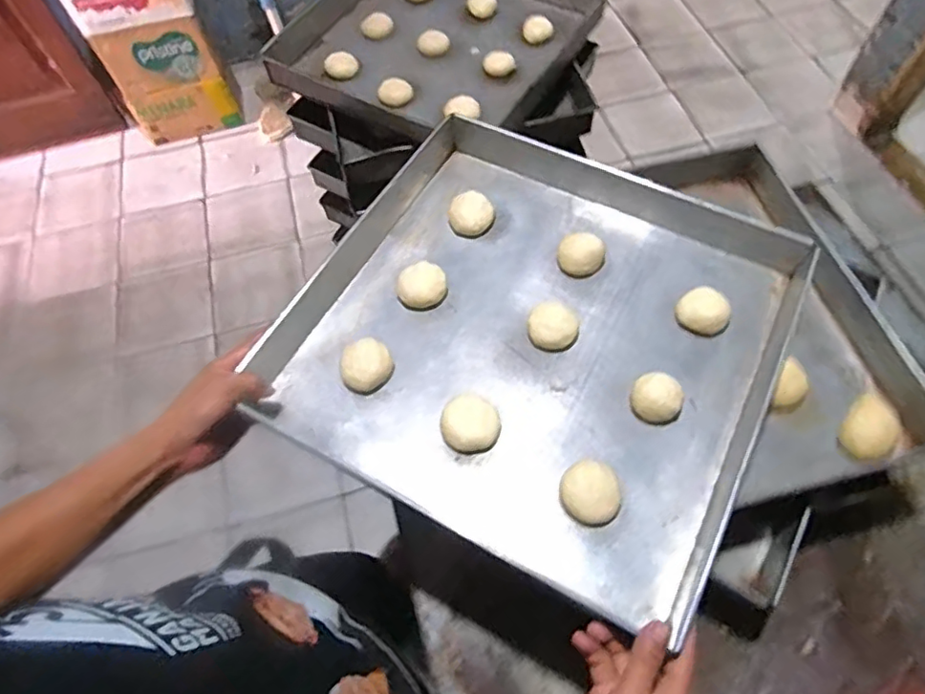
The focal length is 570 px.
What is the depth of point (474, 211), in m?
0.68
